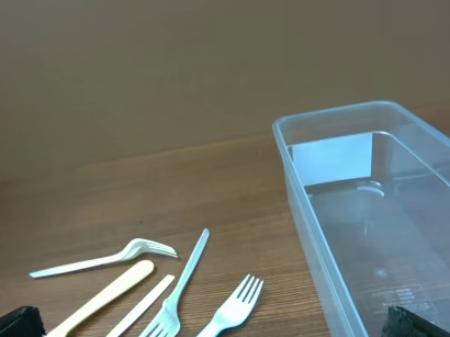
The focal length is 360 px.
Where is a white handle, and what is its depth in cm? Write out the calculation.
Pixel: (137, 273)
Edge pixels: (57, 333), (152, 262)
Span in pixels = √((152 - 57)² + (333 - 262)²) = 119 px
Real span ≈ 10.9 cm
Depth = focal length × real span / span in pixels = 360 × 10.9 / 119 = 33.0 cm
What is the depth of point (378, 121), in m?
0.381
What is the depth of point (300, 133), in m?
0.392
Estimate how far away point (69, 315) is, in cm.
33.6
